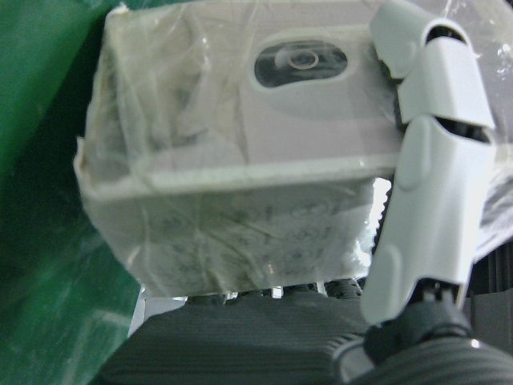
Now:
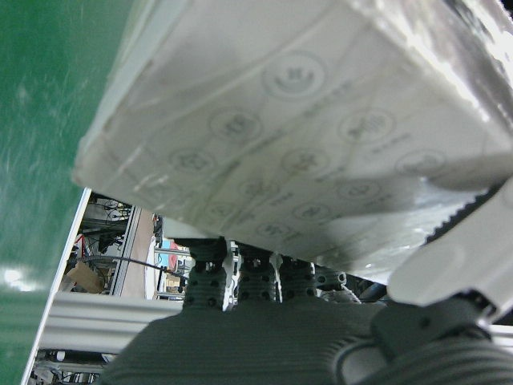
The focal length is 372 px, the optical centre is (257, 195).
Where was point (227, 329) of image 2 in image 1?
on the gripper
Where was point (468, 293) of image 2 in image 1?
on the gripper
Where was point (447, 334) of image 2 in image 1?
on the gripper
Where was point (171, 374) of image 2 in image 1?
on the gripper
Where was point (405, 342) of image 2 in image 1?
on the gripper
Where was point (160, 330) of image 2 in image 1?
on the gripper
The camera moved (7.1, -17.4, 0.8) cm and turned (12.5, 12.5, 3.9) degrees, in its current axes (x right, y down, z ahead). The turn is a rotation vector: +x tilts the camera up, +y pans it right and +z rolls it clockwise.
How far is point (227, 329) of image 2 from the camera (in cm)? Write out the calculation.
In image 1: it moves with the camera, so can't triangulate
Depth ≈ 9.1 cm
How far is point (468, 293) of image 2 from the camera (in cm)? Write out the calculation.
In image 1: it moves with the camera, so can't triangulate
Depth ≈ 6.7 cm
